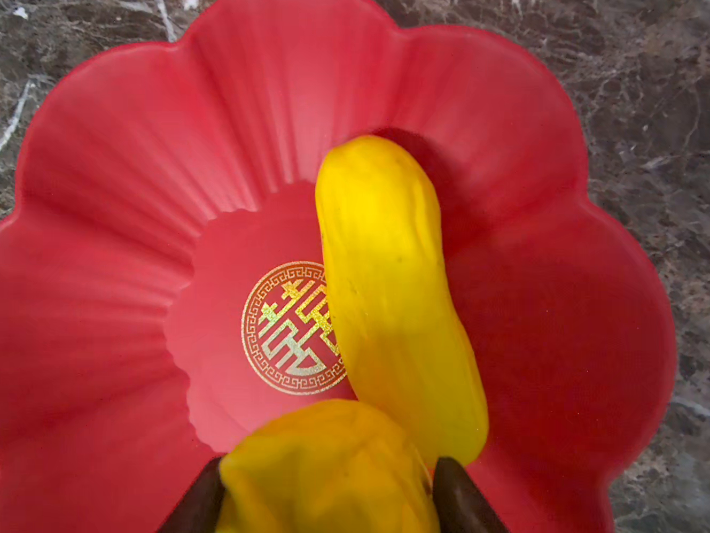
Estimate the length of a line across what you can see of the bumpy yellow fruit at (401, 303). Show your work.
Real span ≈ 4.4 cm
Edges: (332, 320), (449, 292)
Span in the image = √((449 - 332)² + (320 - 292)²) = 120 px
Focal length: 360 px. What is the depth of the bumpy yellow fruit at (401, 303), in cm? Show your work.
Distance from the camera = focal length · real span / span in the image = 360 · 4.4 / 120 = 13.2 cm
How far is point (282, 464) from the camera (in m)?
0.080
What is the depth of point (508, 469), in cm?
14.0
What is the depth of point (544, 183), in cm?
13.4
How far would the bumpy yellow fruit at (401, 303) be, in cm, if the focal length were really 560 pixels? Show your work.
Distance from the camera = focal length · real span / span in the image = 560 · 4.4 / 120 = 20.5 cm
